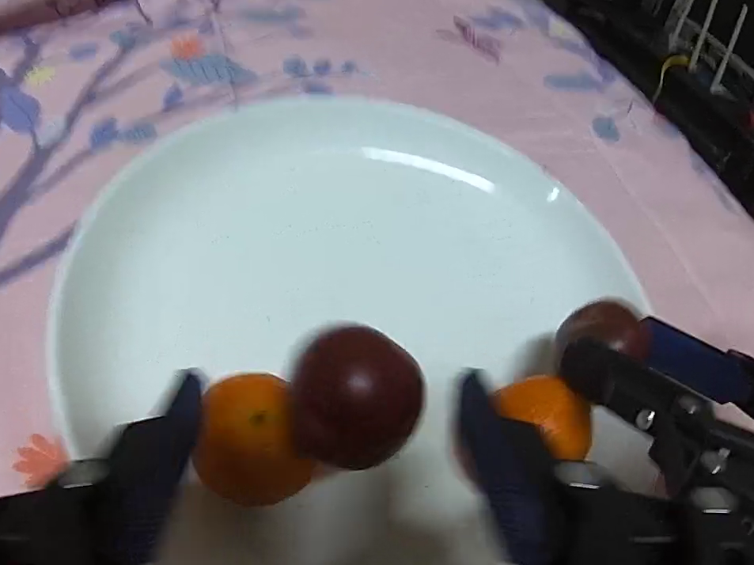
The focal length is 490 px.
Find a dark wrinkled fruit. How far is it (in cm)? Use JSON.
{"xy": [356, 385], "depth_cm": 11.8}
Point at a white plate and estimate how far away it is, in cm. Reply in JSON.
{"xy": [277, 221], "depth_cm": 23.1}
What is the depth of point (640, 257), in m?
0.259
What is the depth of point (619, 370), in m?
0.126
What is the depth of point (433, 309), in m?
0.219
